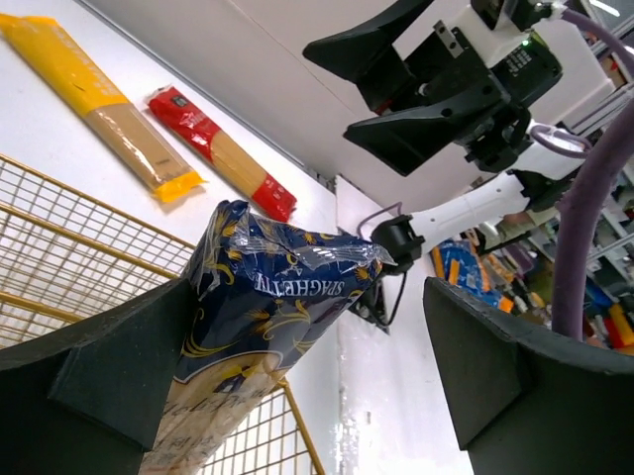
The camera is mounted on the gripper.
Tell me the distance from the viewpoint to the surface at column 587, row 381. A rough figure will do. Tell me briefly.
Depth: 0.06 m.

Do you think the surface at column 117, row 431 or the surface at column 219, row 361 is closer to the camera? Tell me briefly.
The surface at column 117, row 431 sits closer.

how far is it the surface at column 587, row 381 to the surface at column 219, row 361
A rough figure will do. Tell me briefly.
0.12 m

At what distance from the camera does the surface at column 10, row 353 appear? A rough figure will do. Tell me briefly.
Estimated at 0.08 m.

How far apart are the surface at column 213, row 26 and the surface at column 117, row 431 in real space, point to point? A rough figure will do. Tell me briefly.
0.78 m

